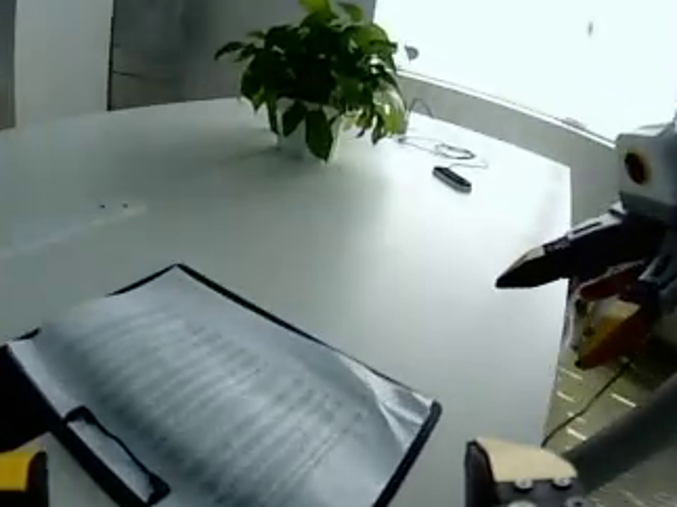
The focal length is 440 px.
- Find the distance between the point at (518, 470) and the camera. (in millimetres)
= 96
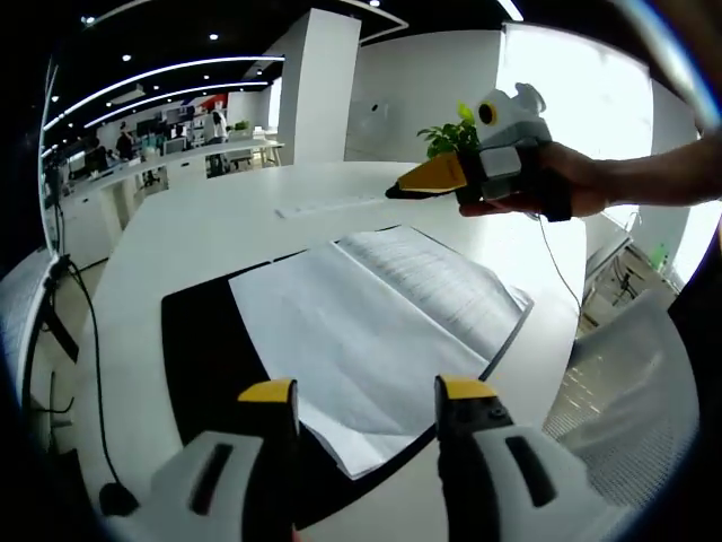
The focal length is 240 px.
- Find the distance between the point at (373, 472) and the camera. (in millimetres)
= 134
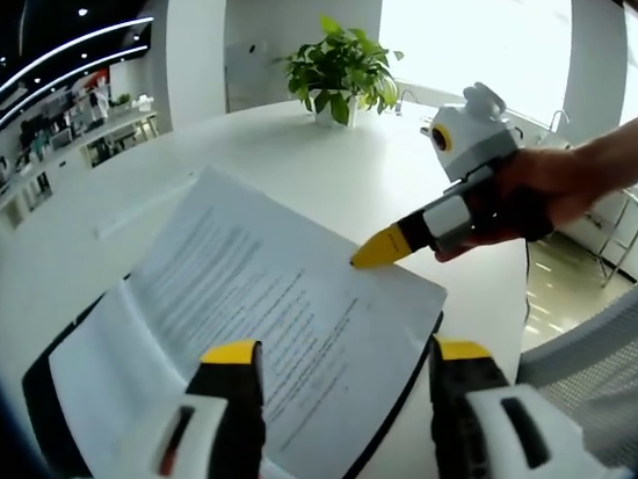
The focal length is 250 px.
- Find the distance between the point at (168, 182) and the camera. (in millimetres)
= 436
